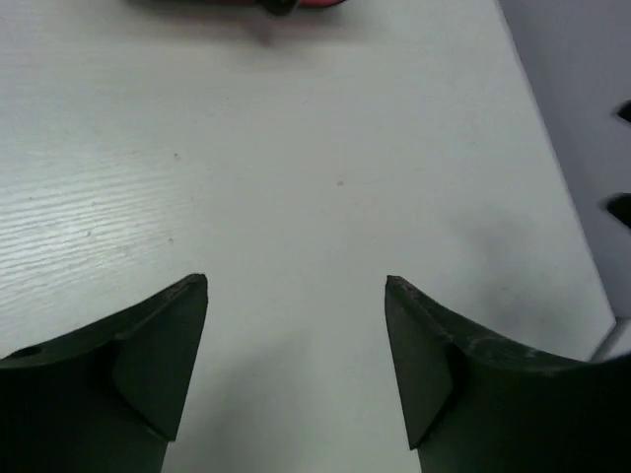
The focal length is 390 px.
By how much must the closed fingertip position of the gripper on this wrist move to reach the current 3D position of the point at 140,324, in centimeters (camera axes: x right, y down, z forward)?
(-3.6, 0.4, -5.5)

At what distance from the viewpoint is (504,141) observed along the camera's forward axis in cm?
46.5

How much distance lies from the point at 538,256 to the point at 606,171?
0.654 feet

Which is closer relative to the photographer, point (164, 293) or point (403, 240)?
point (164, 293)

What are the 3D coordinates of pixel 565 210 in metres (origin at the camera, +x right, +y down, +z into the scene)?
(0.350, -0.041, 0.521)

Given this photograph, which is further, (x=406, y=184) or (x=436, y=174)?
(x=436, y=174)

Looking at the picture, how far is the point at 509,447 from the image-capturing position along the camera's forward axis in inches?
2.39

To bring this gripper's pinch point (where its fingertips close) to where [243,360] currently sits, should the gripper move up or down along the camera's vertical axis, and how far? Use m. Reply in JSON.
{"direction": "down", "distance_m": 0.057}

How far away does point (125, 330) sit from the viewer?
0.090 meters

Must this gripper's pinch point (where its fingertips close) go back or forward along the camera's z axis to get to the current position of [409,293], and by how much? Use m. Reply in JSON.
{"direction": "back", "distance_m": 0.030}

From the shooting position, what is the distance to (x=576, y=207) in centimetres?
57.0

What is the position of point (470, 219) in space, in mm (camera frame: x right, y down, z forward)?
(167, -22, 396)

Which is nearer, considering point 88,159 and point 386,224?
point 88,159

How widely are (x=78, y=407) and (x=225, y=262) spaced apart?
17.5cm

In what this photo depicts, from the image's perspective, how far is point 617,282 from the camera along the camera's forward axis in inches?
21.64

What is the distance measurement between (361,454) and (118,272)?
0.203 metres

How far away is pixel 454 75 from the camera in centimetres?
43.4

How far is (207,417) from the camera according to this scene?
219 millimetres

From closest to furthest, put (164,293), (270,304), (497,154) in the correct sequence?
(164,293)
(270,304)
(497,154)

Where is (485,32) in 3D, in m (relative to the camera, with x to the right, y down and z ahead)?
(0.231, -0.271, 0.497)

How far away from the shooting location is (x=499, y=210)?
1.407 feet

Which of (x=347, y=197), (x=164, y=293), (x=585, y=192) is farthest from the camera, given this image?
(x=585, y=192)

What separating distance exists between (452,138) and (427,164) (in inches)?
2.32

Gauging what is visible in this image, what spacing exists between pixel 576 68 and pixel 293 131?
0.473 m

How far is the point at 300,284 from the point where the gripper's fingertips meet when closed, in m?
0.121

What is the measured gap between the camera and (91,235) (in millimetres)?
204

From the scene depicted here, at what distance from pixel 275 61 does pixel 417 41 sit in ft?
0.637
